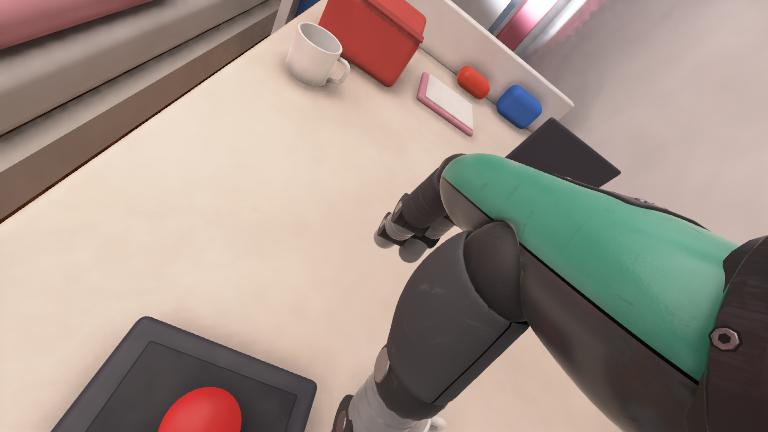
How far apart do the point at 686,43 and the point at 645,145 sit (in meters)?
0.41

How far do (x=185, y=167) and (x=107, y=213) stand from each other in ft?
0.37

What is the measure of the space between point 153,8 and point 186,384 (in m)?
1.26

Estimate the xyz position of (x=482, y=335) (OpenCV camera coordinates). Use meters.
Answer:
(0.028, 0.034, 0.094)

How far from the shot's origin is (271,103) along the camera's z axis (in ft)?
2.08

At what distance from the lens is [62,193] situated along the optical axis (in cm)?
36.3

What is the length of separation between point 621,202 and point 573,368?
0.04 metres

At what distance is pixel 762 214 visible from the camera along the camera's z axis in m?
0.71

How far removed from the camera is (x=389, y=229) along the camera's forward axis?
226mm

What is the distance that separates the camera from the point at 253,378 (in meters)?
0.31

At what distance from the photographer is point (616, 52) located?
1410mm

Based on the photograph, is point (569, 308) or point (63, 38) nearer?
point (569, 308)

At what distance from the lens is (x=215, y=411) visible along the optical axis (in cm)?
25.0

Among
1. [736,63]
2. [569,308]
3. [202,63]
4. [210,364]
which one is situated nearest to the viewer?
[569,308]

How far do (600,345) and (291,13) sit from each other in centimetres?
161.7

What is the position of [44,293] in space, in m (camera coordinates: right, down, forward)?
(-0.321, 0.073, 0.310)

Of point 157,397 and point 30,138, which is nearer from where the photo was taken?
point 157,397

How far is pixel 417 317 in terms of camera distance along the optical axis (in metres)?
0.10

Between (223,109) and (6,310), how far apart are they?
383 mm

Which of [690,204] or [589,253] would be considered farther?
[690,204]

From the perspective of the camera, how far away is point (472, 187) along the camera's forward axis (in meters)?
0.12

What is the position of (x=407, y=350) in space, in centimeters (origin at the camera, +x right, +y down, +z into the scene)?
(0.8, 4.4, 10.8)

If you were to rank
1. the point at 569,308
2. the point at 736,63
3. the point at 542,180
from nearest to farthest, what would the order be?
the point at 569,308
the point at 542,180
the point at 736,63
